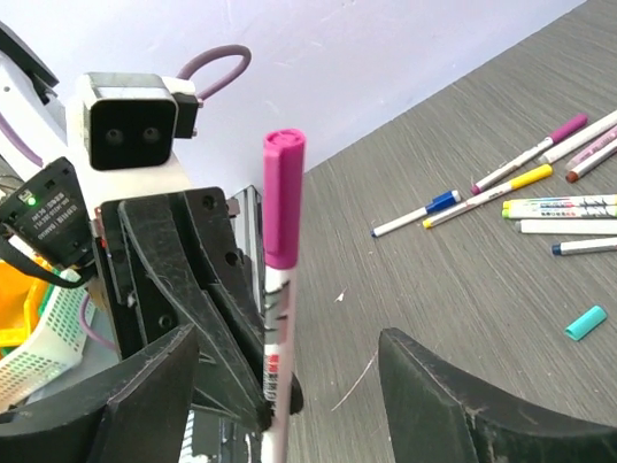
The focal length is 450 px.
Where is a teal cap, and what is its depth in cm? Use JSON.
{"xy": [594, 316], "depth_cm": 35.1}
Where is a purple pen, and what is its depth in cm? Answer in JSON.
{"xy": [283, 146], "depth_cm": 12.3}
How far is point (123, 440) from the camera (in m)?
0.086
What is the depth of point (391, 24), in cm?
68.9
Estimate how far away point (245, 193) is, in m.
0.852
